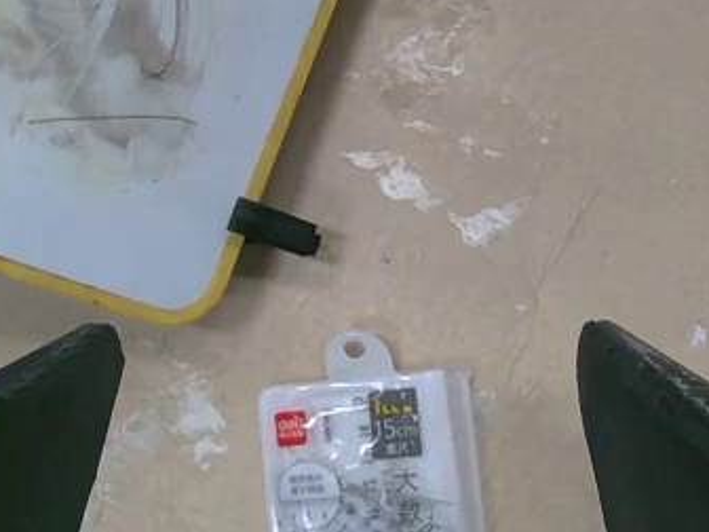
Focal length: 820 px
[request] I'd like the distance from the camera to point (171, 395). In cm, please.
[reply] approx. 33.6 cm
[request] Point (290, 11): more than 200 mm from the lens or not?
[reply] yes
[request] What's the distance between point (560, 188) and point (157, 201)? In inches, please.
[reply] approx. 5.9 in
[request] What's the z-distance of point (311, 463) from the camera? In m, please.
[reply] approx. 0.314 m
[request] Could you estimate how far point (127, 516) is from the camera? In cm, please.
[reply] approx. 33.6 cm
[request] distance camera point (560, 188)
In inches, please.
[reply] approx. 12.2 in
